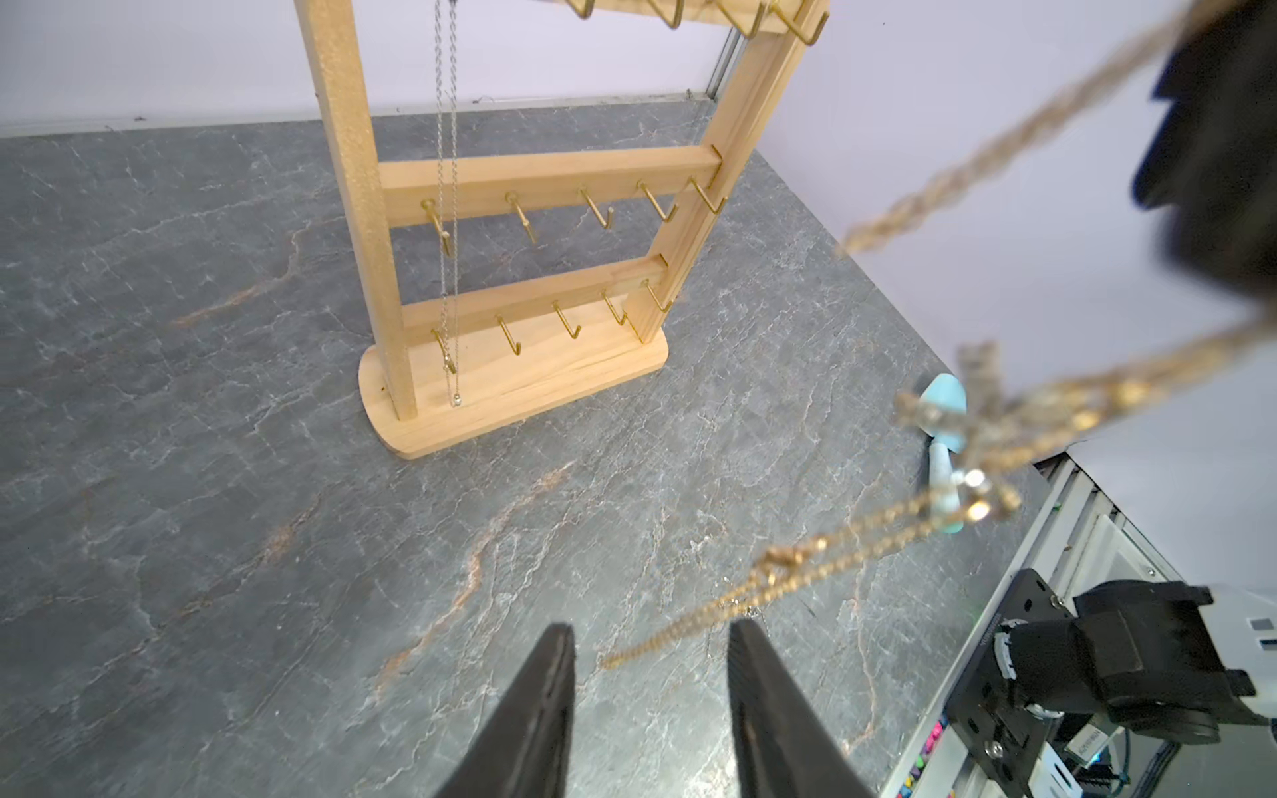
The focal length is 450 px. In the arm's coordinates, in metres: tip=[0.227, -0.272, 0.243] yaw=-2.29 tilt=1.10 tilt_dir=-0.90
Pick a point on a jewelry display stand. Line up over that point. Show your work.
Jewelry display stand: pixel (539, 176)
Where the gripper would land: (520, 694)
Offset right in the image ≈ -0.042 m (measured parallel to the ground, though from here the point appears right of the landing spot)
Offset up in the image ≈ 0.204 m
Image right, in the arm's axes = (cos(yaw), sin(yaw)) = (cos(-2.29), sin(-2.29)) = (-0.659, -0.752)
Image up, in the arm's axes = (-sin(yaw), cos(yaw)) = (0.752, -0.659)
Move = offset right × image right + offset up × image up = -0.042 × (-0.659, -0.752) + 0.204 × (0.752, -0.659) = (0.181, -0.103) m
New position = tip + move = (0.227, -0.272) + (0.181, -0.103) = (0.408, -0.375) m
Distance to move = √(0.181² + (-0.103)²) = 0.208 m
Already lined up (within 0.02 m)? 0.208 ≥ 0.02, so no
